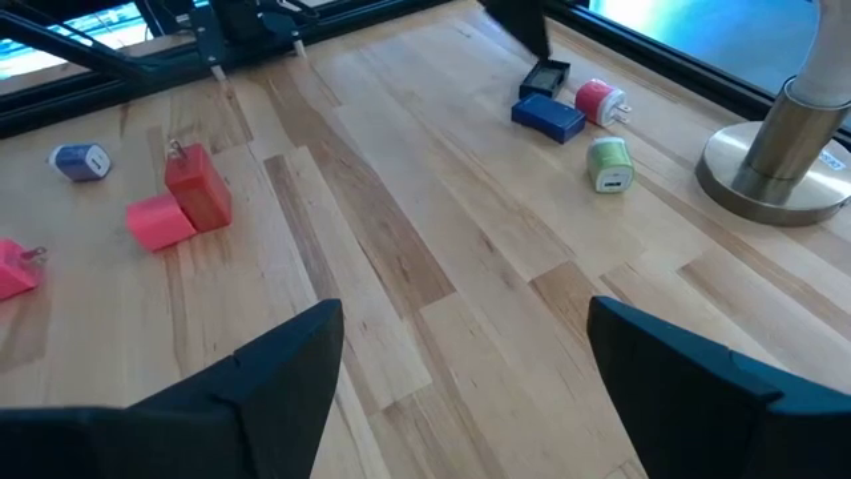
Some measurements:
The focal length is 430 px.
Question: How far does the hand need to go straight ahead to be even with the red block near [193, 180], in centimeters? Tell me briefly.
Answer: Around 22.5cm to go.

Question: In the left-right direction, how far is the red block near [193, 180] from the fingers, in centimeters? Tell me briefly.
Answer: Something like 19.6cm left.

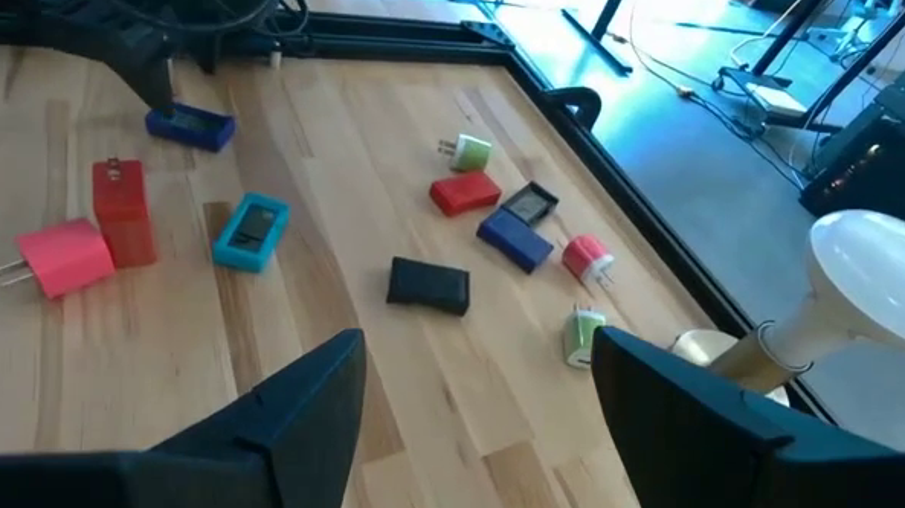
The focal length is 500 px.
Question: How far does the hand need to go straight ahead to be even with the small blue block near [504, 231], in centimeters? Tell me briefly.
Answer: Around 32.3cm to go.

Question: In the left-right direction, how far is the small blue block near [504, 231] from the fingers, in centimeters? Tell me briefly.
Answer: Something like 4.4cm right.

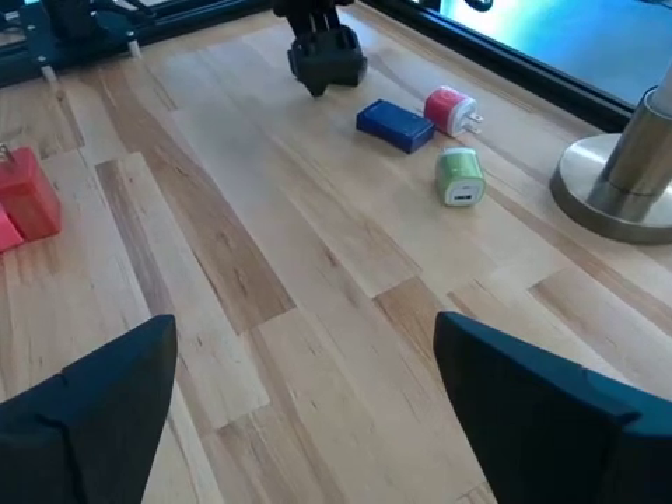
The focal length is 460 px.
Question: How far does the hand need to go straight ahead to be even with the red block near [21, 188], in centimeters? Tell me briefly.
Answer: Around 22.6cm to go.

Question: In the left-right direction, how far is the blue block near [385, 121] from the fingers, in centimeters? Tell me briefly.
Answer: Something like 8.8cm right.

